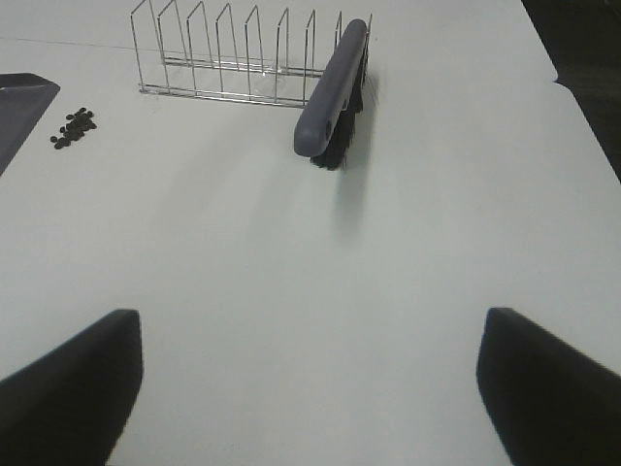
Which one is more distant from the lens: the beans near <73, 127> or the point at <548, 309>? The beans near <73, 127>
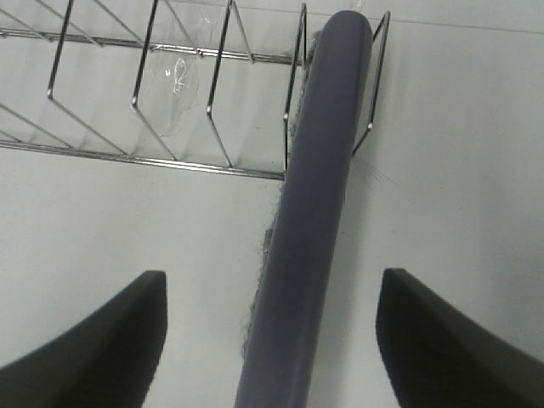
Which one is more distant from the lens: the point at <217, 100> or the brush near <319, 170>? The point at <217, 100>
